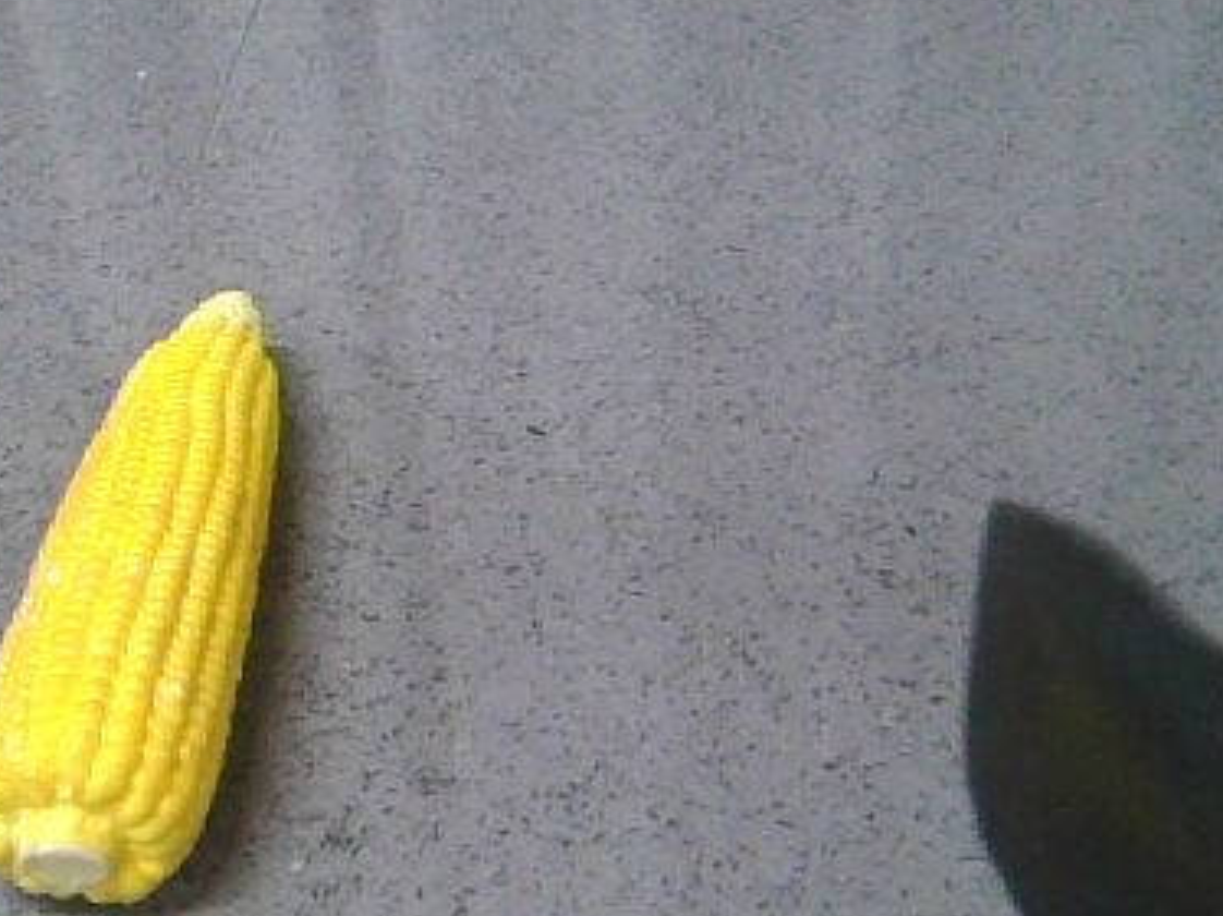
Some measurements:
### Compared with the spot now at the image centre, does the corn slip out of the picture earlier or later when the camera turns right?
earlier

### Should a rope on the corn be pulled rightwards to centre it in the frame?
yes

